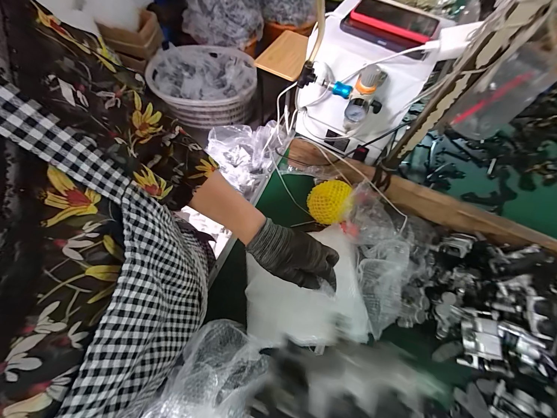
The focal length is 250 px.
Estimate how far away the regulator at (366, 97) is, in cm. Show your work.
Endpoints: (373, 64), (354, 128)
Actual size ≈ 12.4 cm
Apparent size = √((373 − 354)² + (128 − 64)²) = 67 px
Depth = focal length × actual size / apparent size = 250 × 12.4 / 67 = 46.3 cm
